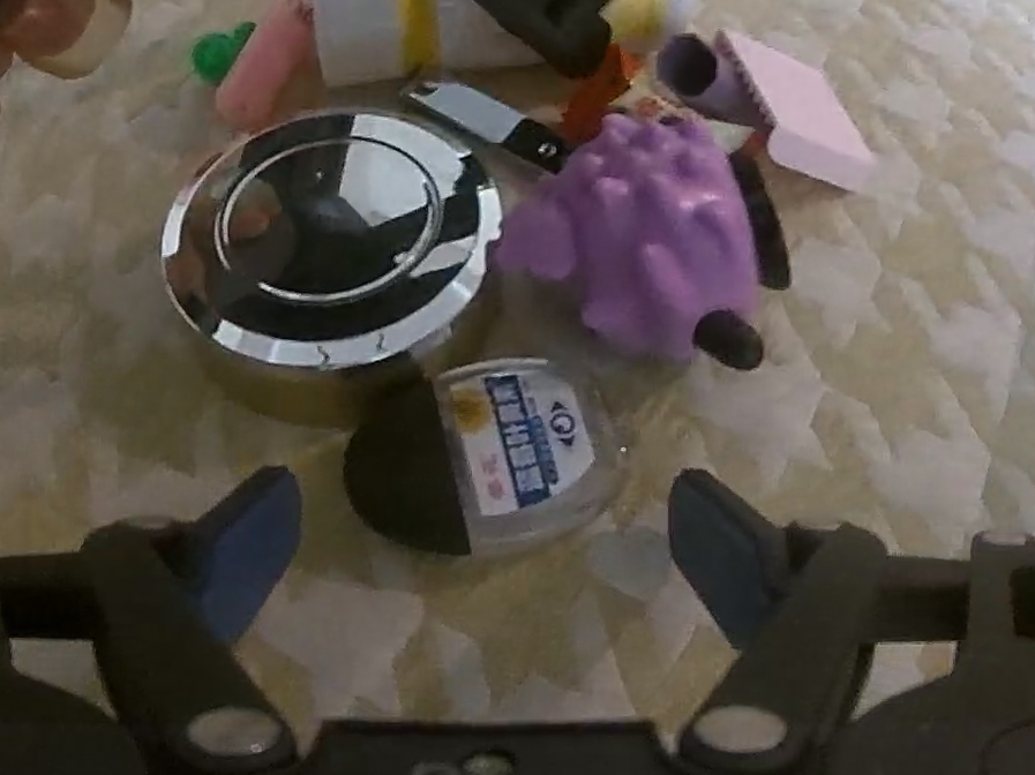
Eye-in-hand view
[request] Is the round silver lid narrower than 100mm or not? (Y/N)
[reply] Y
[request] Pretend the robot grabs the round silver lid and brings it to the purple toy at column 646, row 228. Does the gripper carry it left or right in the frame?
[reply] right
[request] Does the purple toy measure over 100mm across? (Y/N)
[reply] N
